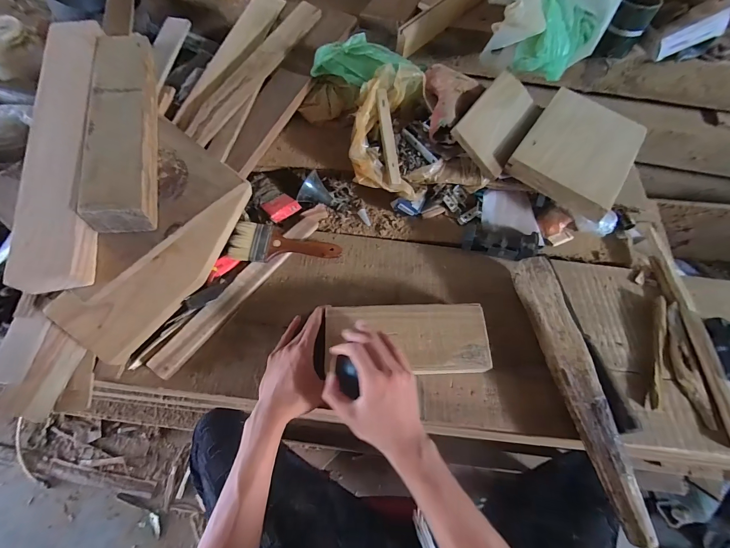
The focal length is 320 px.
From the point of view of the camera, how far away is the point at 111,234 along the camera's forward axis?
43.0cm

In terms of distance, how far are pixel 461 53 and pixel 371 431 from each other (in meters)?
0.901

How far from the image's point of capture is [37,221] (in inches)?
15.25

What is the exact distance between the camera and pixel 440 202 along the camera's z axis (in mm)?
646

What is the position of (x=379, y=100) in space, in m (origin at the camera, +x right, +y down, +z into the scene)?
(0.029, -0.332, 0.619)

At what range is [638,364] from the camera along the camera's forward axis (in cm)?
50.3

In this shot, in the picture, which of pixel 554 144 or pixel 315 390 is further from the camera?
pixel 554 144

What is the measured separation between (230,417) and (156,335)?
0.609 feet

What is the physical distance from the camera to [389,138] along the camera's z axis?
59.6cm

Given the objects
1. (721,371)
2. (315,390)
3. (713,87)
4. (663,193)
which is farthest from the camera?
(663,193)

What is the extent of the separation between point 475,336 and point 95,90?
0.672 metres

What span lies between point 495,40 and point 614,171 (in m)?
0.373

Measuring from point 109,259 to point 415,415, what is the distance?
0.444 m

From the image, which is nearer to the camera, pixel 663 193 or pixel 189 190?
pixel 189 190

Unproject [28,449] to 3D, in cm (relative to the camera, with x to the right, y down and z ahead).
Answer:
(-97.4, 50.7, 93.5)

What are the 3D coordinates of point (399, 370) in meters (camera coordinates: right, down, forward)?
(0.043, 0.121, 0.405)

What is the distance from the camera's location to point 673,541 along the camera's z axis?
907 mm

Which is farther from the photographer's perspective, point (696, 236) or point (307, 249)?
point (696, 236)

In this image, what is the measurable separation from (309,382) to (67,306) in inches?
12.98

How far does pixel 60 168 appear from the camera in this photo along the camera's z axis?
16.23 inches

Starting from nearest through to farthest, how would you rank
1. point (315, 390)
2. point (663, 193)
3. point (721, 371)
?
1. point (315, 390)
2. point (721, 371)
3. point (663, 193)

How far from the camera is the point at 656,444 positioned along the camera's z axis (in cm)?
46.0

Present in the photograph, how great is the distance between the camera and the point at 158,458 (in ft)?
3.108
